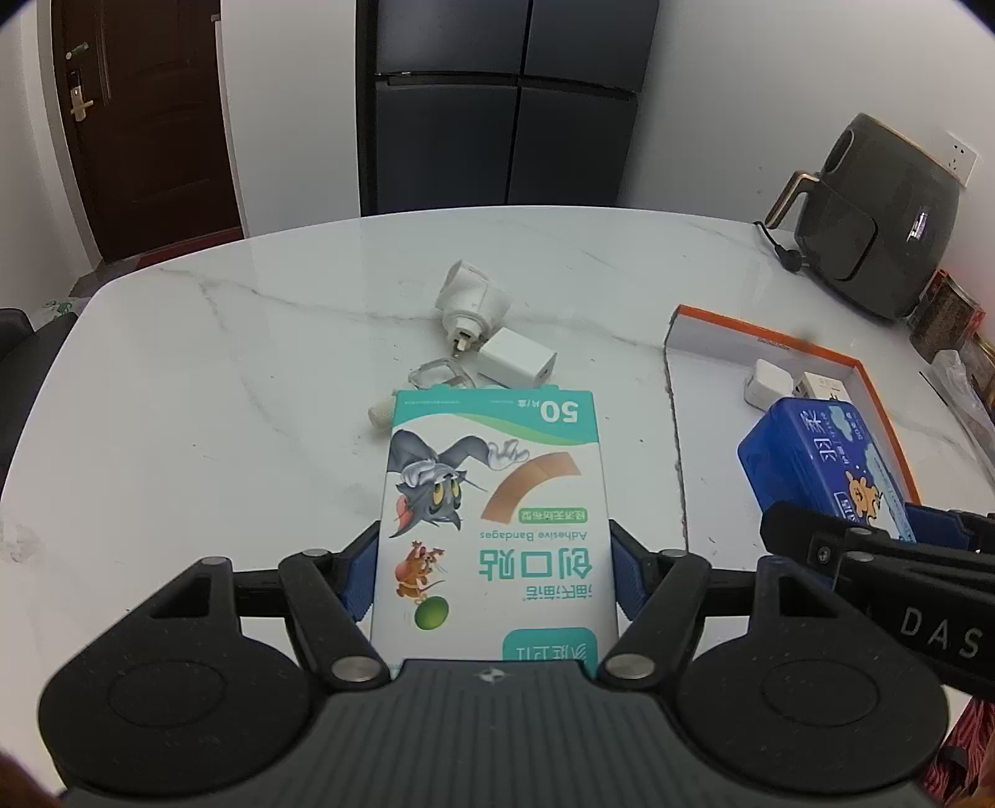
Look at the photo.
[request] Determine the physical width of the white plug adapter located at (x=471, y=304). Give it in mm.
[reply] It's about 56 millimeters across.
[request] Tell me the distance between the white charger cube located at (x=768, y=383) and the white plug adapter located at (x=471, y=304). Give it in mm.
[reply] Just about 268 millimeters.
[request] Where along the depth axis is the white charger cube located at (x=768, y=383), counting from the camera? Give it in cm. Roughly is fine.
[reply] Its depth is about 36 centimeters.
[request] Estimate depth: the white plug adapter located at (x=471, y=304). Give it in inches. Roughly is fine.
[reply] Its depth is about 14 inches.
